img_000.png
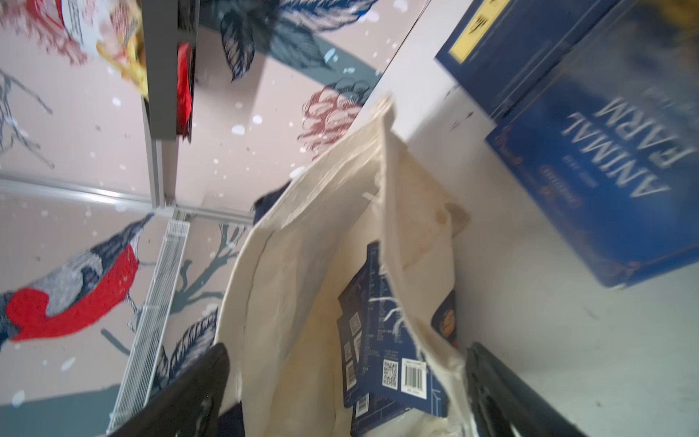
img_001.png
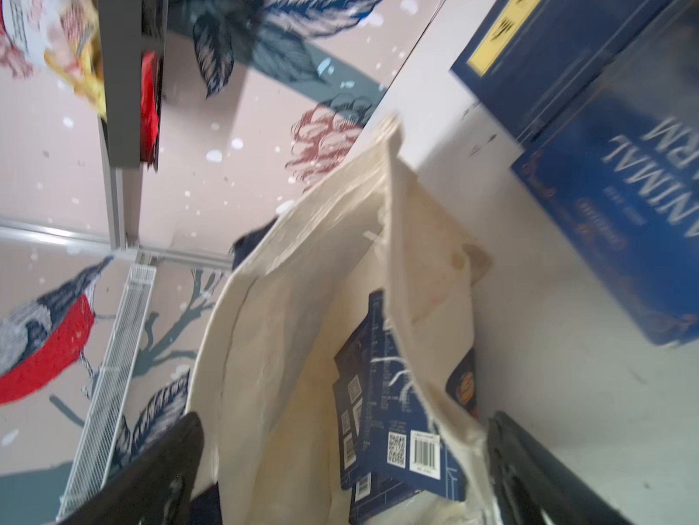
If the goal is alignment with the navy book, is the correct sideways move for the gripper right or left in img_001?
right
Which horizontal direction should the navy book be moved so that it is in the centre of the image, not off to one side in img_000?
left
